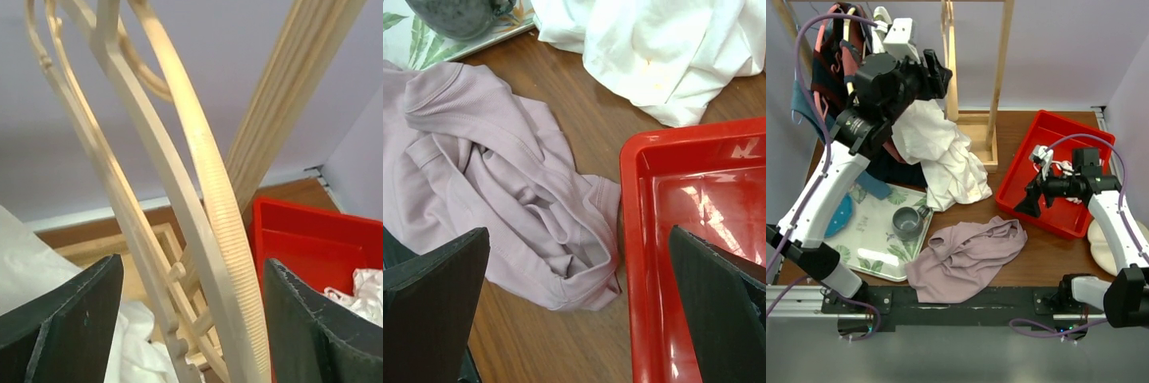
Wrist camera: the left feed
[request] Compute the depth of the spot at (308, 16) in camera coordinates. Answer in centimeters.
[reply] 26.2 cm
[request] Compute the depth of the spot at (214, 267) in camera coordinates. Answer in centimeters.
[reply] 15.8 cm
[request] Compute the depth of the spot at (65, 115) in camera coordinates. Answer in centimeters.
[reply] 55.0 cm
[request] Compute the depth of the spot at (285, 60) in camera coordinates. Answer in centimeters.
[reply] 29.1 cm
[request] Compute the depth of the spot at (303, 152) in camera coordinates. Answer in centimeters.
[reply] 87.4 cm
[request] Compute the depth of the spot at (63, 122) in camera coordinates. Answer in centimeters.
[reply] 55.8 cm
